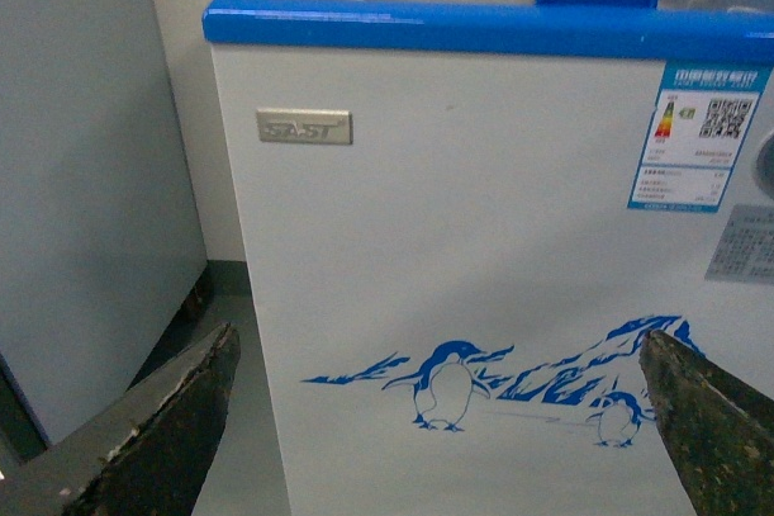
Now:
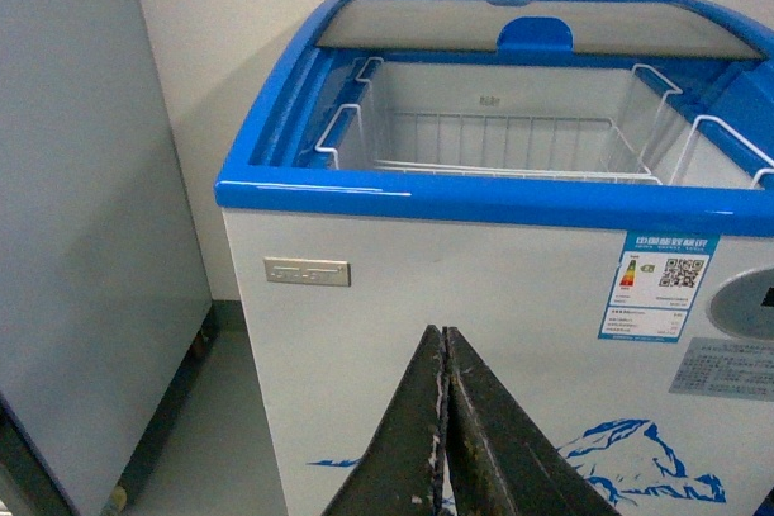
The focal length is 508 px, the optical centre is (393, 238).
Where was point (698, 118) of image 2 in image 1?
hidden
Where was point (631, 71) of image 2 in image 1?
hidden
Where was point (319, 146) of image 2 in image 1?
hidden
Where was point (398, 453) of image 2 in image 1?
on the gripper
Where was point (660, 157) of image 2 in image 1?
hidden
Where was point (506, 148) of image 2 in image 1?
hidden
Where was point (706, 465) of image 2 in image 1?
hidden
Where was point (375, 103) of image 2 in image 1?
hidden
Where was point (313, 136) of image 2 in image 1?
hidden
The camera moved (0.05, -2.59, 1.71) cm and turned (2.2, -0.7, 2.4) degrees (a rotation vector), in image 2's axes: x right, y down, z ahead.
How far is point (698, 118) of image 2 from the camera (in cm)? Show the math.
Same point in image 1: hidden, so can't triangulate
Depth ≈ 57.3 cm
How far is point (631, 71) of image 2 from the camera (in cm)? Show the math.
Same point in image 1: hidden, so can't triangulate
Depth ≈ 78.2 cm
